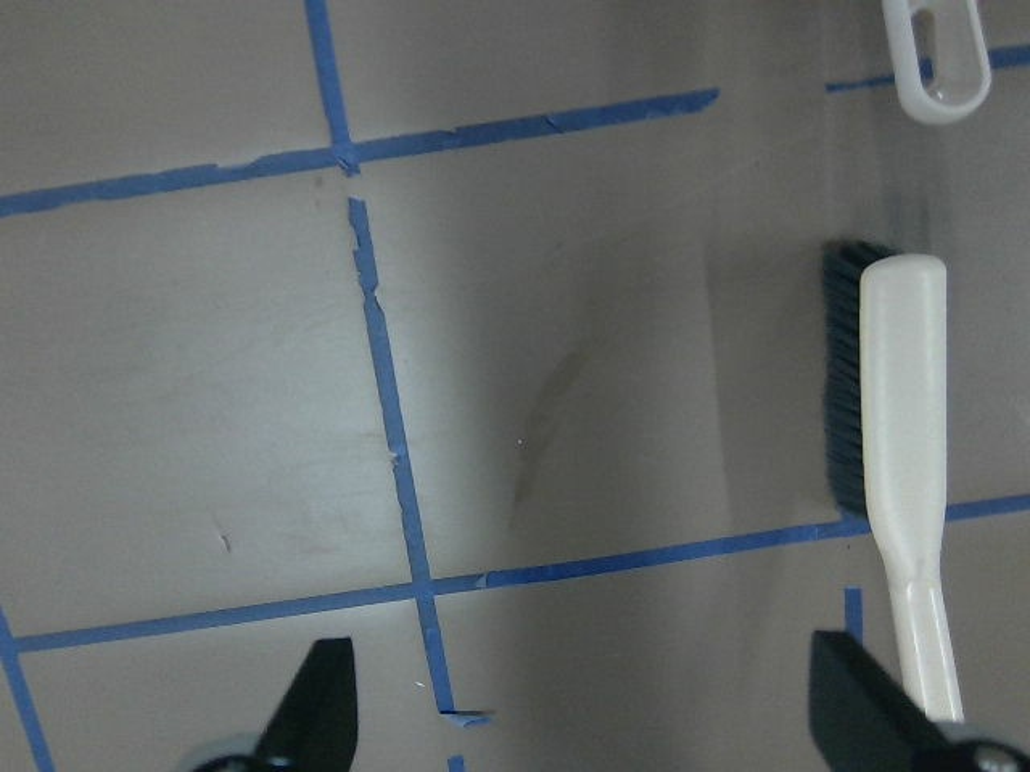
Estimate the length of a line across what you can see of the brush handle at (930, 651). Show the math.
Actual size ≈ 2.4 cm
Edges: (901, 657), (951, 648)
Size in the image = √((951 − 901)² + (657 − 648)²) = 51 px
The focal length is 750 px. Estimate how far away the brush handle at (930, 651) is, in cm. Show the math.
Depth = focal length × actual size / size in the image = 750 × 2.4 / 51 = 35.3 cm
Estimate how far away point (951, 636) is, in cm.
43.3
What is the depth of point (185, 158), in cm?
36.5
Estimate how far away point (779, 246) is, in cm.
38.0
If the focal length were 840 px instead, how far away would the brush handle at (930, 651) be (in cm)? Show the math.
Depth = focal length × actual size / size in the image = 840 × 2.4 / 51 = 39.5 cm
